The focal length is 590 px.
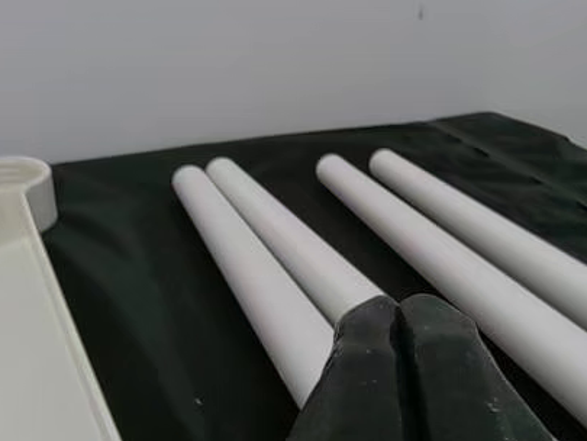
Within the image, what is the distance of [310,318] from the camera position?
262 millimetres

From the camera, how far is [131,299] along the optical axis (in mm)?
333

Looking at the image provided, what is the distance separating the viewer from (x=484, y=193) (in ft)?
1.608

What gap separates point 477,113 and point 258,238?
1.479 feet

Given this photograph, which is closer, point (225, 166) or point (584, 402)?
point (584, 402)

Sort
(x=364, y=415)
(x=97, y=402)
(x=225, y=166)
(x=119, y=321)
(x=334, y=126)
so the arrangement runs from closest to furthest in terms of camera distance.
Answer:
(x=364, y=415)
(x=97, y=402)
(x=119, y=321)
(x=225, y=166)
(x=334, y=126)

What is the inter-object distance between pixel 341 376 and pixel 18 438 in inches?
8.34

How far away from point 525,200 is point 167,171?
29.6cm

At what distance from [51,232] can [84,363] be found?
0.515 ft

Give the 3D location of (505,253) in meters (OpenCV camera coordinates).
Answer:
(0.130, 0.020, 0.349)

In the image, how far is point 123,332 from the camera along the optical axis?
0.309 meters

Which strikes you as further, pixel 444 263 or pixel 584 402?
pixel 444 263

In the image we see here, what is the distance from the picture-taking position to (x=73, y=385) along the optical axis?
257 mm

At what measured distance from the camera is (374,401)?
64mm

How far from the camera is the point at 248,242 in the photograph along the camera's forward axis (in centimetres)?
32.8

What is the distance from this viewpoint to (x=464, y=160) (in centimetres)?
55.7

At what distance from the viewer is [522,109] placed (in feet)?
2.520

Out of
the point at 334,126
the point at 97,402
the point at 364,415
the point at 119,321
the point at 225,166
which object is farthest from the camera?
the point at 334,126

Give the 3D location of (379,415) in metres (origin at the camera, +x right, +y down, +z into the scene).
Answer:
(0.009, 0.021, 0.062)

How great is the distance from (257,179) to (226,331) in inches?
7.51

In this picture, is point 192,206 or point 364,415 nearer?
point 364,415

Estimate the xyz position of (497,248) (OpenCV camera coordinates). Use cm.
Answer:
(12.7, 1.7, 35.4)

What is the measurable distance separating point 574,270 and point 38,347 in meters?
0.280
